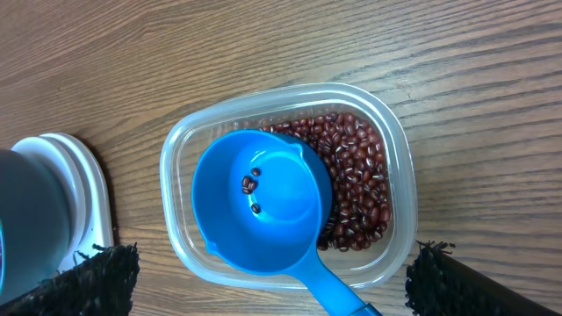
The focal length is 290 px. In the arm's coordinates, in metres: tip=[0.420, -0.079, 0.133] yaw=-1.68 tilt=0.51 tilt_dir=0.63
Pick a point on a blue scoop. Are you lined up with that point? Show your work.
Blue scoop: pixel (264, 241)
Going straight down, the gripper lands at: (321, 214)
Gap right in the image ≈ -0.045 m
Gap up in the image ≈ -0.030 m
Image right, in the arm's axes = (cos(yaw), sin(yaw)) = (cos(-1.68), sin(-1.68)) = (-0.109, -0.994)
Image up, in the arm's axes = (-sin(yaw), cos(yaw)) = (0.994, -0.109)
Move = gap right * image right + gap up * image up = -0.045 * (-0.109, -0.994) + (-0.030) * (0.994, -0.109) = (-0.025, 0.048) m
Goal = tip + move = (0.420, -0.079) + (-0.025, 0.048) = (0.395, -0.031) m
Length of the move = sqrt((-0.025)^2 + 0.048^2) = 0.054 m
Lined up (within 0.02 m)? 0.054 >= 0.02, so no
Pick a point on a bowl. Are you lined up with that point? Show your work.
Bowl: pixel (365, 267)
Going straight down, the gripper lands at: (321, 214)
Gap right in the image ≈ 0.023 m
Gap up in the image ≈ -0.031 m
Image right, in the arm's axes = (cos(yaw), sin(yaw)) = (cos(-1.68), sin(-1.68)) = (-0.109, -0.994)
Image up, in the arm's axes = (-sin(yaw), cos(yaw)) = (0.994, -0.109)
Move = gap right * image right + gap up * image up = 0.023 * (-0.109, -0.994) + (-0.031) * (0.994, -0.109) = (-0.033, -0.019) m
Goal = tip + move = (0.420, -0.079) + (-0.033, -0.019) = (0.387, -0.098) m
Length of the move = sqrt((-0.033)^2 + (-0.019)^2) = 0.038 m
Lined up (within 0.02 m)? 0.038 >= 0.02, so no
